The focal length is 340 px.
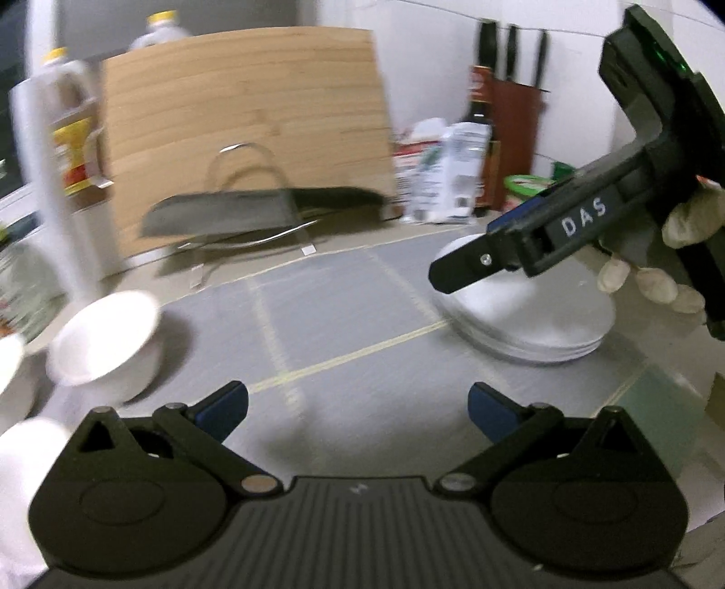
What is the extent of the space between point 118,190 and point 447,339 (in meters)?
0.371

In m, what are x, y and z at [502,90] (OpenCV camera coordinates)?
(0.217, -0.321, 0.399)

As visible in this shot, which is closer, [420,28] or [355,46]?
[355,46]

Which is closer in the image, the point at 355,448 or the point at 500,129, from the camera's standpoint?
the point at 355,448

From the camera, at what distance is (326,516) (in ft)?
0.162

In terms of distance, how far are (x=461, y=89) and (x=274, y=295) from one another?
1.537 feet

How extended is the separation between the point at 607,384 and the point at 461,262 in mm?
202

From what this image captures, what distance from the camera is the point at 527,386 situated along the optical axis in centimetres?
23.6

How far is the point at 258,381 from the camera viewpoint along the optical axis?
0.812ft

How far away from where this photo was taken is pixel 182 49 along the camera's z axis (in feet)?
0.866

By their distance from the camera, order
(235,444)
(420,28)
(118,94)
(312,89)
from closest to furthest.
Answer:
(235,444) → (118,94) → (312,89) → (420,28)

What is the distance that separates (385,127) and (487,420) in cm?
39.3

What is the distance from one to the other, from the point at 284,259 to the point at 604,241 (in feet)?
1.103

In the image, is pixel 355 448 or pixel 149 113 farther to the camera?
pixel 149 113

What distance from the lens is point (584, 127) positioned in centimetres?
39.5

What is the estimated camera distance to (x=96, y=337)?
0.243 meters

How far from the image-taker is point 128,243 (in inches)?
12.04

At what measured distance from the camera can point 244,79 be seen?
0.308 m

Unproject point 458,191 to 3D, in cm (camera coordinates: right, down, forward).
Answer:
(14.2, -15.9, 44.2)

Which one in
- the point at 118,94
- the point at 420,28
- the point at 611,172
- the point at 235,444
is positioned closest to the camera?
the point at 611,172

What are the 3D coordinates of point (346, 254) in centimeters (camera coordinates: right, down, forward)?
(-1.4, -5.9, 40.0)

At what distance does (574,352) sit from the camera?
8.47 inches

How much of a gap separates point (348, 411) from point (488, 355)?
0.126m
